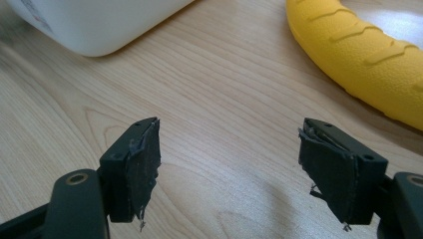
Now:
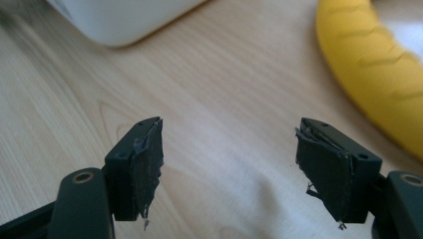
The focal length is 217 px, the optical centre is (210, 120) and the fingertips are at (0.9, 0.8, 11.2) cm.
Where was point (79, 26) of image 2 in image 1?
[60, 40]
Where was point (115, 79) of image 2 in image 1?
[99, 86]
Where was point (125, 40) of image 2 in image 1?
[108, 48]
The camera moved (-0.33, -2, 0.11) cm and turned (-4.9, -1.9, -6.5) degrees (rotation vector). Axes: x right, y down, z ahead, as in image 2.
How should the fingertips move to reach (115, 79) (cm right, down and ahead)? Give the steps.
Match in image 1: (99, 86)
Lens distortion: small
Corrected for the turn = (99, 86) rotated by (4.9, 1.9, 6.5) degrees = (111, 55)
Parallax in y = 55 − 79 = -24 px
Pixels from centre = 55 − 120 = -65 px
Depth = (focal length × move down − pixels from centre × move ahead) ÷ parallax = (217 × (-2) − (-65) × 0.11) ÷ (-24) = (-434 − (-7.15)) ÷ (-24) = -426.85 ÷ (-24) = 17.8 cm
Right of the camera = (x − centre x) × depth ÷ focal length = (115 − 210) × 17.8 ÷ 217 = -7.8 cm
Down from the camera = (y − centre y) × depth ÷ focal length = (79 − 120) × 17.8 ÷ 217 = -3.4 cm
Offset = (right, down, depth) − fingertips = (-7.8, -3.4, 17.8) − (0.9, 0.8, 11.2) = (-8.7, -4.2, 6.6) cm
Would the fingertips close on that exact spot? no
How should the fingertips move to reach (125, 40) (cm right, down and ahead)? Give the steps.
Match in image 1: (108, 48)
Lens distortion: small
Corrected for the turn = (108, 48) rotated by (4.9, 1.9, 6.5) degrees = (123, 17)
Parallax in y = 17 − 40 = -23 px
Pixels from centre = 17 − 120 = -103 px
Depth = (focal length × move down − pixels from centre × move ahead) ÷ parallax = (217 × (-2) − (-103) × 0.11) ÷ (-23) = (-434 − (-11.33)) ÷ (-23) = -422.67 ÷ (-23) = 18.4 cm
Right of the camera = (x − centre x) × depth ÷ focal length = (125 − 210) × 18.4 ÷ 217 = -7.2 cm
Down from the camera = (y − centre y) × depth ÷ focal length = (40 − 120) × 18.4 ÷ 217 = -6.8 cm
Offset = (right, down, depth) − fingertips = (-7.2, -6.8, 18.4) − (0.9, 0.8, 11.2) = (-8.1, -7.6, 7.2) cm
Would the fingertips close on that exact spot? no
